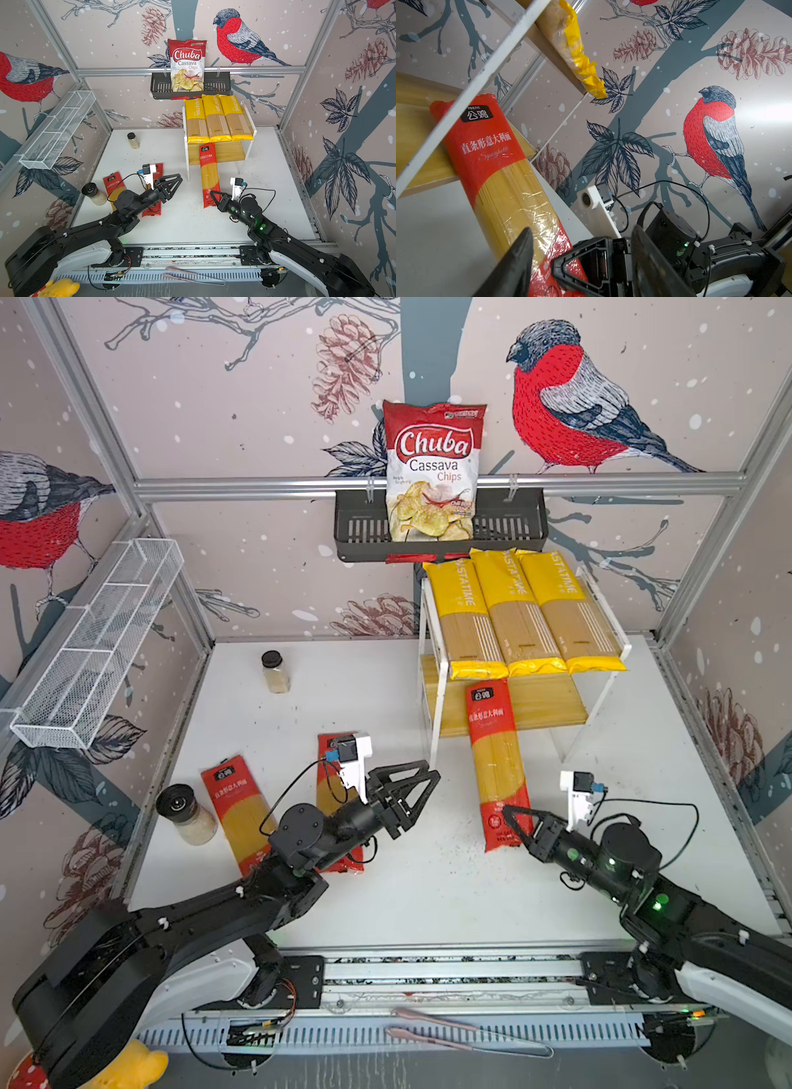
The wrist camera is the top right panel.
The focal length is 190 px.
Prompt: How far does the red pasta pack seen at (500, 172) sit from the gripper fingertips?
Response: About 0.16 m from the red pasta pack seen at (500, 172).

